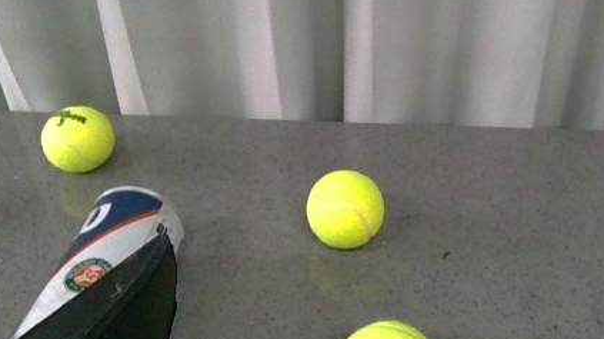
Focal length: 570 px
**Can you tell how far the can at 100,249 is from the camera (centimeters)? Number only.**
39.6

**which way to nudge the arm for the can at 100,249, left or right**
left

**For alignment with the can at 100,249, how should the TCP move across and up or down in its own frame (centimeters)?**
left by 18.9; down by 20.3

